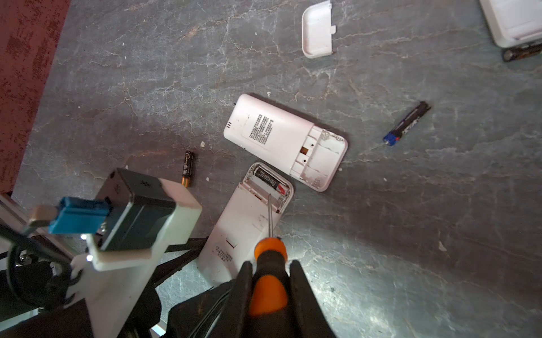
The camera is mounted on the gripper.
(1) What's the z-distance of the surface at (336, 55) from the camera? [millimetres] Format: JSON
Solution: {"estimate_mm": 200}
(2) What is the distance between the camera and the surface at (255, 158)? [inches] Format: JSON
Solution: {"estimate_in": 8.6}
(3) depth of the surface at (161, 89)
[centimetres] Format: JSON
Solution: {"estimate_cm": 28.9}
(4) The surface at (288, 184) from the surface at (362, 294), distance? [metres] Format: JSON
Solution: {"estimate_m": 0.111}
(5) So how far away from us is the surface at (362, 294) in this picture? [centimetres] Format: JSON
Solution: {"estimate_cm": 16.6}
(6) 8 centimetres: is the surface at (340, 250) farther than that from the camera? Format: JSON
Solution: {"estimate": true}
